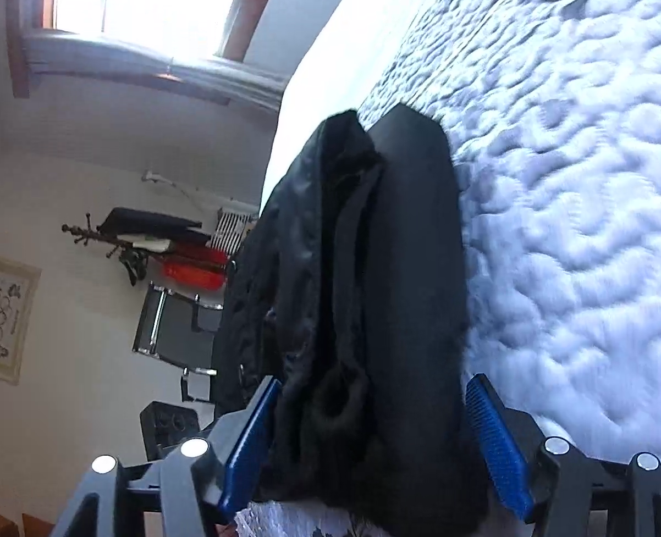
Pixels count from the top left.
The distance from the surface at <484, 204> to the black chair located at <176, 325> is 6.8 feet.
Between the surface at <262, 118> and the black chair located at <176, 325>, the one that lies farther from the camera is the surface at <262, 118>.
The coat rack located at <116, 242> has a depth from the camera of 6.8 feet.
Between the surface at <102, 189> and the surface at <192, 32>, the nearer to the camera turns out to be the surface at <192, 32>.
The z-distance from the camera to the surface at <637, 433> is 0.2 feet.
Of the surface at <484, 204> and the surface at <464, 464>, the lower depth value goes to the surface at <464, 464>.
